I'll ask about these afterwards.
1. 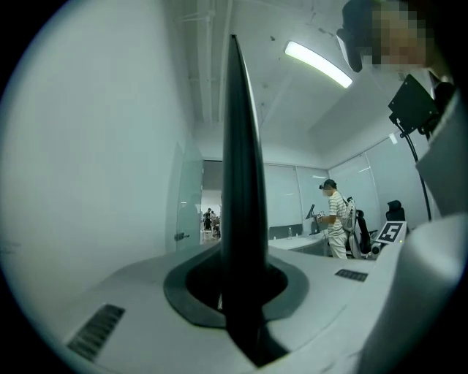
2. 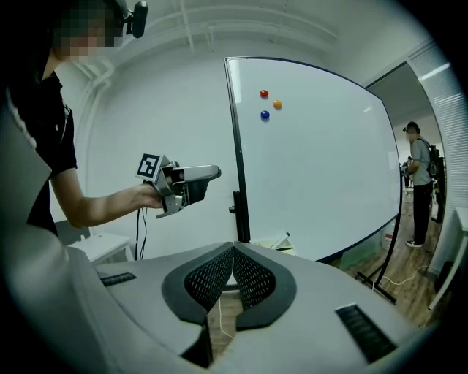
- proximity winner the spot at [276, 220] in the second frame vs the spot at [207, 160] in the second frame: The spot at [276, 220] in the second frame
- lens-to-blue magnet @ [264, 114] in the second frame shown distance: 31 cm
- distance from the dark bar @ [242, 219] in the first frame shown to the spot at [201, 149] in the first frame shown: 220 cm
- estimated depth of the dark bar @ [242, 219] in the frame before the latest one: 6 cm
